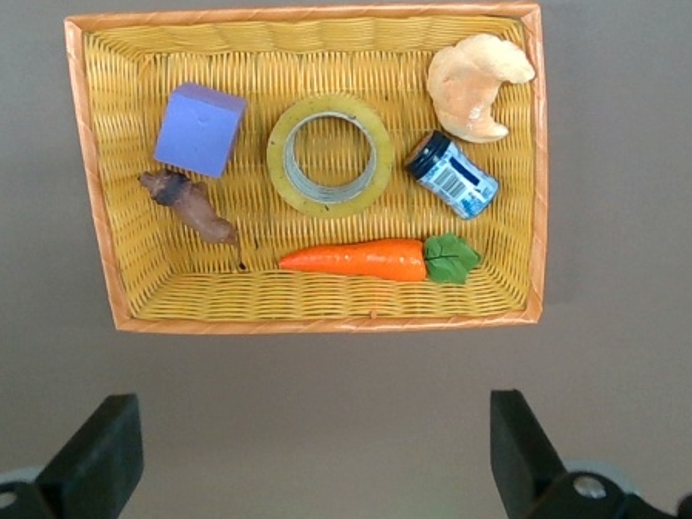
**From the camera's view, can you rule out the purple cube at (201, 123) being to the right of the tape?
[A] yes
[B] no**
[A]

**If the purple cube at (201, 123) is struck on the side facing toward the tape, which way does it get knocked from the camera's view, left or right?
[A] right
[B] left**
[B]

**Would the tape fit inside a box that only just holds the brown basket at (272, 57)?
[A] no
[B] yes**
[B]

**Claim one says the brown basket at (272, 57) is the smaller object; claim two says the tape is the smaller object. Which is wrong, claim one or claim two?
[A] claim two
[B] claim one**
[B]

